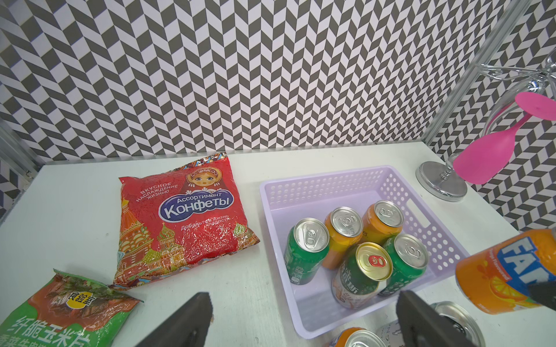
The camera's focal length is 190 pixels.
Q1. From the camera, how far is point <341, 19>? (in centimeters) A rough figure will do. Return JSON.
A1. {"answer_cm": 44}

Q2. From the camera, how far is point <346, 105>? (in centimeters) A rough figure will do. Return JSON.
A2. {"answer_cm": 60}

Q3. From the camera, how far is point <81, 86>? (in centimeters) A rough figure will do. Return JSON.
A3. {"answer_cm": 38}

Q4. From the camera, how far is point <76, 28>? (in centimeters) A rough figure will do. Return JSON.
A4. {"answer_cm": 33}

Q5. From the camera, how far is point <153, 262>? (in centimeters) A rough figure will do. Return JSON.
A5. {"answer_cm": 30}

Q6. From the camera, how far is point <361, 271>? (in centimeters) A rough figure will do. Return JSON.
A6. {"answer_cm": 28}

